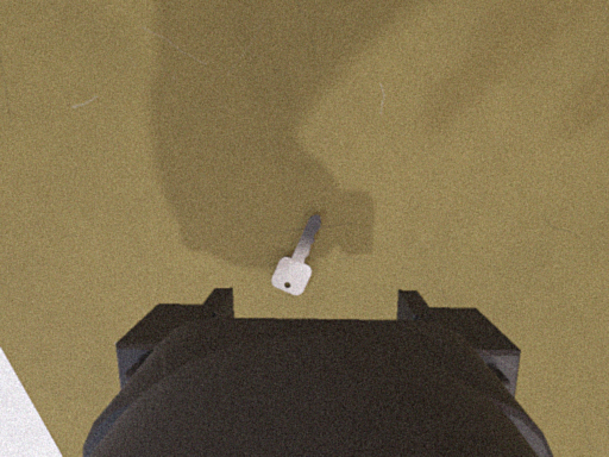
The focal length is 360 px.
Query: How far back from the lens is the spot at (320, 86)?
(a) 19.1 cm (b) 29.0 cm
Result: (a) 19.1 cm
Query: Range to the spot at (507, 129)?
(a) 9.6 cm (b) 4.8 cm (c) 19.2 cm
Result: (c) 19.2 cm
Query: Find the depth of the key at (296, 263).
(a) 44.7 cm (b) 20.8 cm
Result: (b) 20.8 cm
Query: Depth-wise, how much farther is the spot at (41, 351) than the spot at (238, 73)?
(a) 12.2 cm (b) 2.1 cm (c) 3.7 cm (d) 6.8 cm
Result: (c) 3.7 cm
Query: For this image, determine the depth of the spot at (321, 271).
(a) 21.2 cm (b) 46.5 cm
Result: (a) 21.2 cm
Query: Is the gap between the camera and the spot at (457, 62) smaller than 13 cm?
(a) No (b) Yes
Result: (a) No
